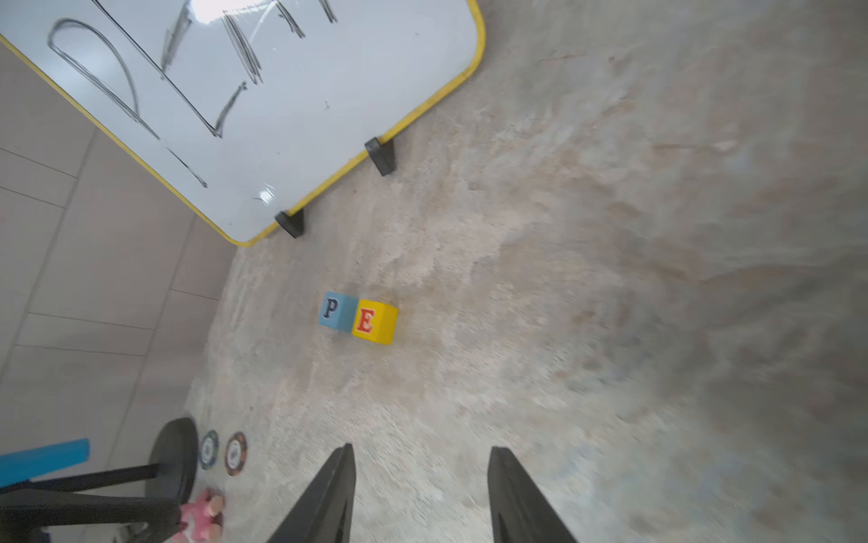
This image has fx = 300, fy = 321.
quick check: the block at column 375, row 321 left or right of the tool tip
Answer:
Left
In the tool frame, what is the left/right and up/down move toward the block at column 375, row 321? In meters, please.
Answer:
0.038 meters left and 0.045 meters down
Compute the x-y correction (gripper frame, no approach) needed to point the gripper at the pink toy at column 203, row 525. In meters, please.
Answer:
0.236 meters left and 0.273 meters down
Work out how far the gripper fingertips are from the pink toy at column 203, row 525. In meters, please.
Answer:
About 0.381 meters
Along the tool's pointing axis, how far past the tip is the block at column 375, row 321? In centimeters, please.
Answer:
About 14.5 centimeters
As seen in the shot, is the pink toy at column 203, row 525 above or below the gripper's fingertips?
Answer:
Below
